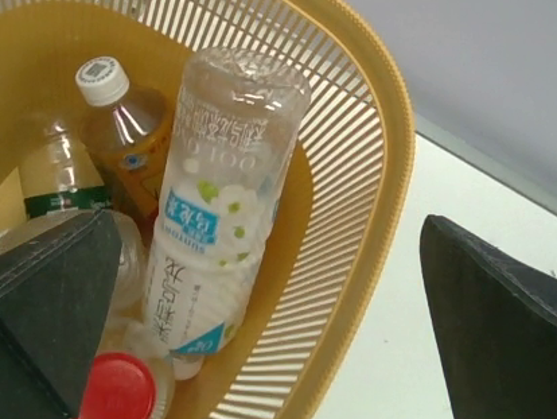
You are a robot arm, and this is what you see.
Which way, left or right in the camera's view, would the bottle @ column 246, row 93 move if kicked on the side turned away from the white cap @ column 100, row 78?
left
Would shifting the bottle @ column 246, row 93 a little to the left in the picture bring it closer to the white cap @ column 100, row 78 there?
yes
